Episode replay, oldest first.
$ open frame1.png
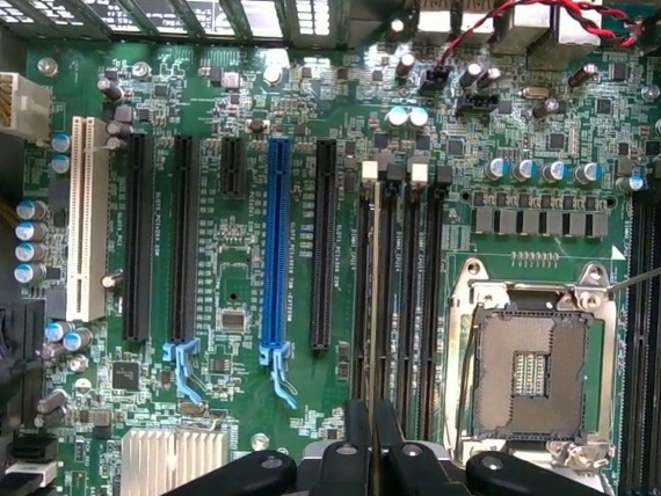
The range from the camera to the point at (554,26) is 177 mm.
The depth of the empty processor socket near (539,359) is 207 mm.
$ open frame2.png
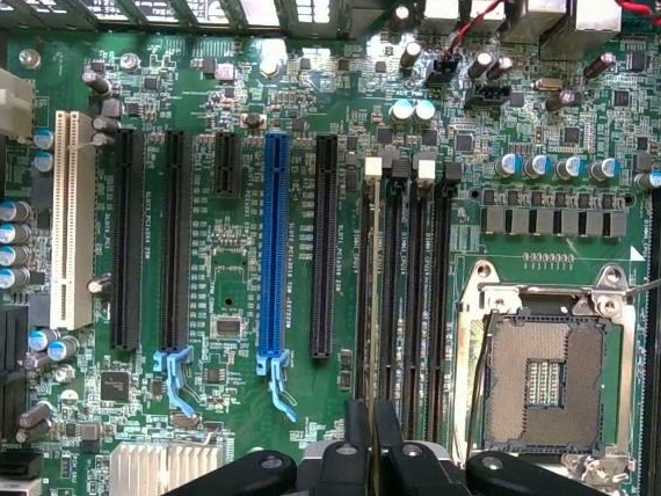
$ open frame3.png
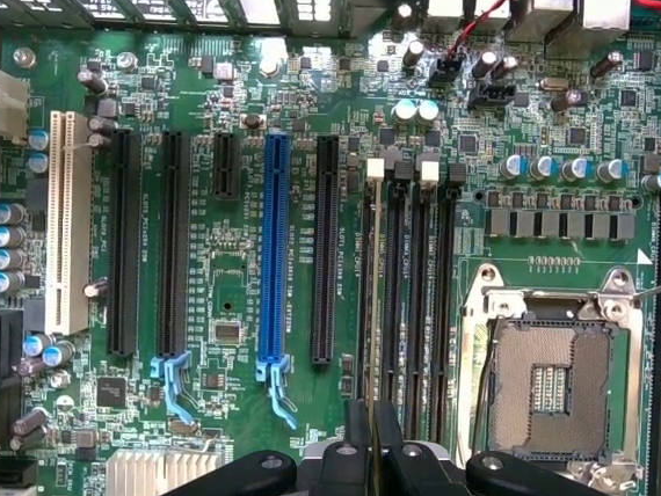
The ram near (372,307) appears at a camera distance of 187 mm.
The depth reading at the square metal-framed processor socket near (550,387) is 190 mm.
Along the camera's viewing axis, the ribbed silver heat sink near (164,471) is 186 mm out.
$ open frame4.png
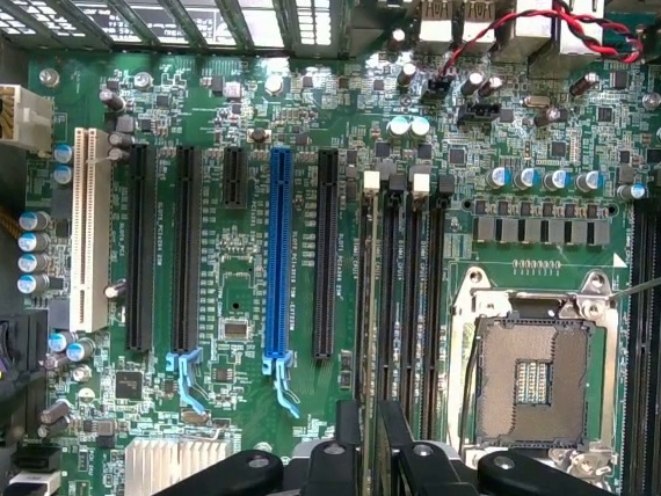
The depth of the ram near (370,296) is 205 mm.
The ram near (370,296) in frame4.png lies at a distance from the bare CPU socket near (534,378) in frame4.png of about 84 mm.
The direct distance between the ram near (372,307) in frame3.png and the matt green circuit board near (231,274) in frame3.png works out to 60 mm.
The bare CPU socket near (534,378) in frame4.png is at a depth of 207 mm.
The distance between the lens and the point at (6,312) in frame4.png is 201 mm.
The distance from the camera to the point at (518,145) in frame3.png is 189 mm.
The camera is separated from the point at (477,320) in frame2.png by 194 mm.
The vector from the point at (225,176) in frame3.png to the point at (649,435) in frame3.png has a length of 209 mm.
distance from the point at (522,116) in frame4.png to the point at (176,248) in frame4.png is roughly 167 mm
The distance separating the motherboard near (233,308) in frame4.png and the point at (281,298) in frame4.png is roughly 24 mm.
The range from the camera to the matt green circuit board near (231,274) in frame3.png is 191 mm.
